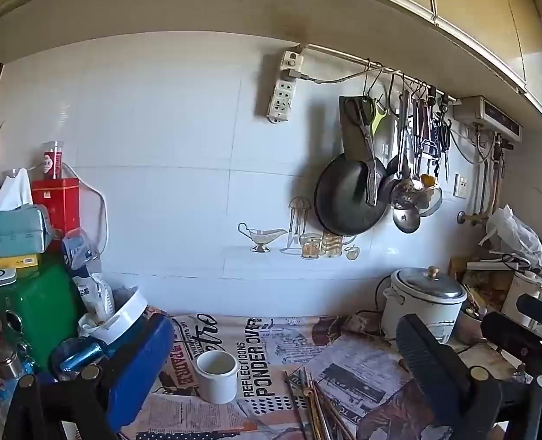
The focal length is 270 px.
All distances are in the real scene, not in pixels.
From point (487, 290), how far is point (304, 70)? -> 1018 mm
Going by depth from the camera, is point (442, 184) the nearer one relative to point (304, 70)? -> no
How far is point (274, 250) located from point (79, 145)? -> 640 mm
